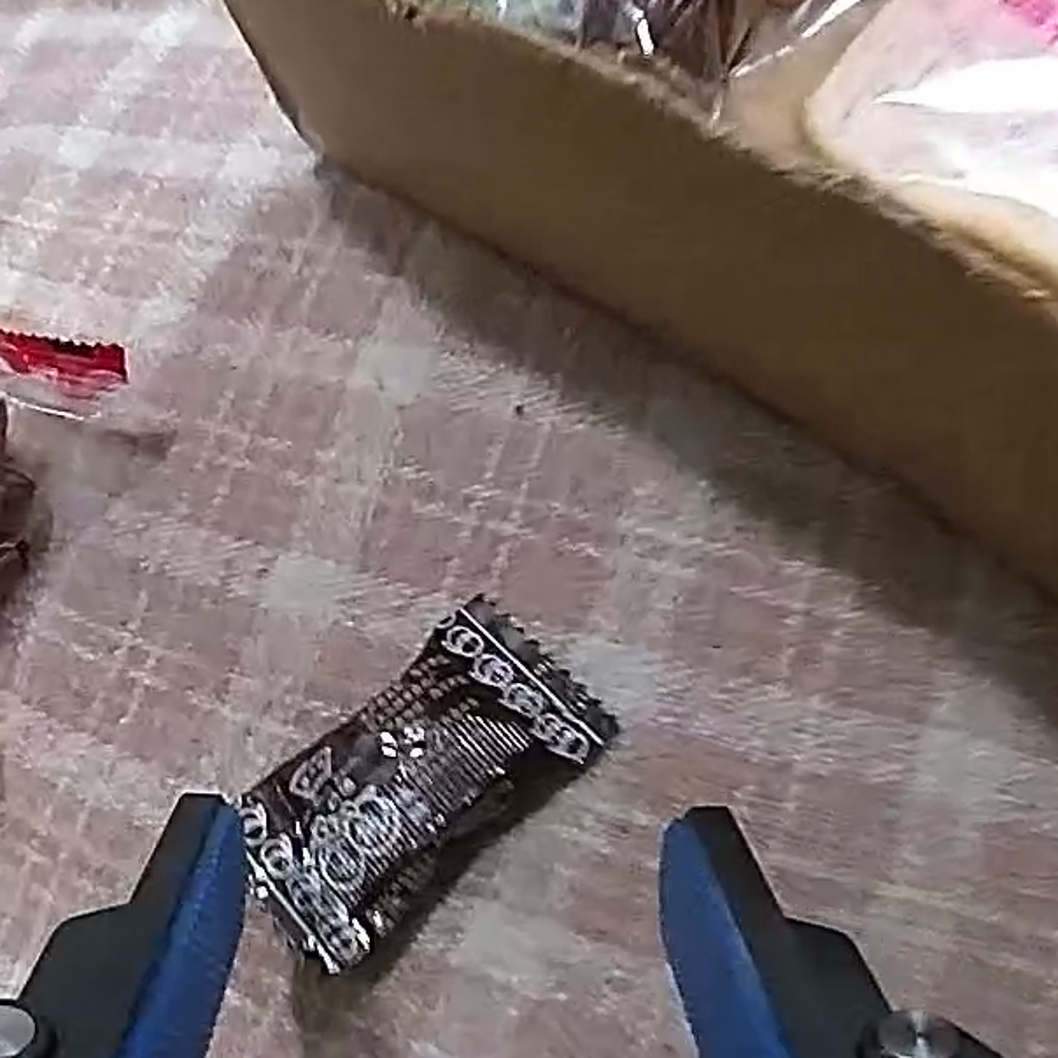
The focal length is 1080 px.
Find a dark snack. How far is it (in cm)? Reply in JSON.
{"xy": [389, 803], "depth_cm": 13.7}
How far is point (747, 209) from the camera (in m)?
0.104
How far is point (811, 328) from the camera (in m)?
0.117
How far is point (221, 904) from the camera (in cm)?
10.7
